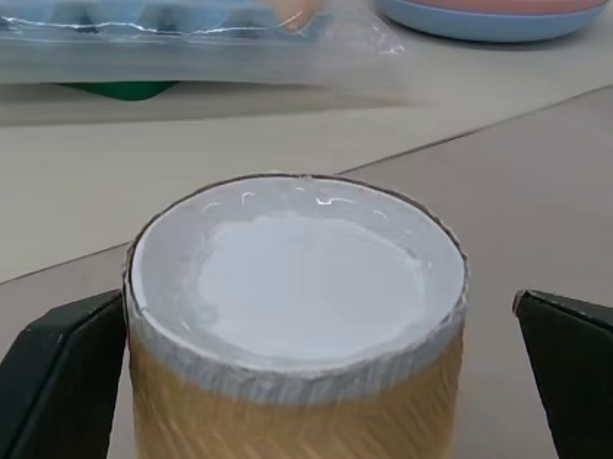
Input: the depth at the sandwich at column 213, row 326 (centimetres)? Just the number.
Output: Not found.
Input: Point to any tray, then give the depth in centimetres.
Output: column 111, row 3, 31.1 centimetres
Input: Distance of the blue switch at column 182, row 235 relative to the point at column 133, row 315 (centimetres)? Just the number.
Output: Not in the image.
Input: In this picture, how far from the camera is the point at column 54, row 230 (centimetres)? Just the number.
Output: 24.0
